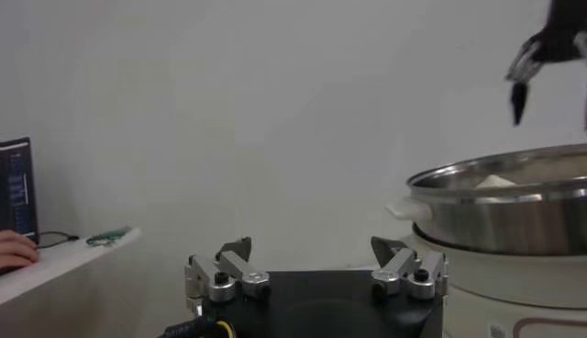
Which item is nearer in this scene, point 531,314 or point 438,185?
point 531,314

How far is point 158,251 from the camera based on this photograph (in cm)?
76.4

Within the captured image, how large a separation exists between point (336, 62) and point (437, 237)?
0.479m

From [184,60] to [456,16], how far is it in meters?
0.641

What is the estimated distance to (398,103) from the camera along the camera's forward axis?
0.708 meters

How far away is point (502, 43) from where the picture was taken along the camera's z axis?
68.8cm

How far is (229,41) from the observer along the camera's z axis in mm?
710

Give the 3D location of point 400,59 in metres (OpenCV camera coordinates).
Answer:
(0.242, -0.261, 0.698)

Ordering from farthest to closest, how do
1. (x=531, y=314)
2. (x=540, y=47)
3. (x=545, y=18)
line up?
(x=545, y=18) > (x=540, y=47) > (x=531, y=314)

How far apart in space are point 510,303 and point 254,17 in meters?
0.710

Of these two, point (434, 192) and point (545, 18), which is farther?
point (545, 18)

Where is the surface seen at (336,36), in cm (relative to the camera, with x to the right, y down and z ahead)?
(9.2, -31.4, 69.7)

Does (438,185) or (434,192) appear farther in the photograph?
(438,185)

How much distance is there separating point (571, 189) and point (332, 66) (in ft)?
1.749

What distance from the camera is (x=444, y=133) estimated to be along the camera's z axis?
71.3 cm

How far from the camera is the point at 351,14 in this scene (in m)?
0.690

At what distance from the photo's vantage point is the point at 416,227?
0.426 m

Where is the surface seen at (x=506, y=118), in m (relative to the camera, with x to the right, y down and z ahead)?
(0.498, -0.125, 0.707)

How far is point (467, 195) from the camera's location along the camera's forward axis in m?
0.324

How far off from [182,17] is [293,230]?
0.575m

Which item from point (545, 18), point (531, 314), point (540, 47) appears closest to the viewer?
point (531, 314)

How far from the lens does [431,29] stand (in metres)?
0.689

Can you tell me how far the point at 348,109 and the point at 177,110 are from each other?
41.2cm
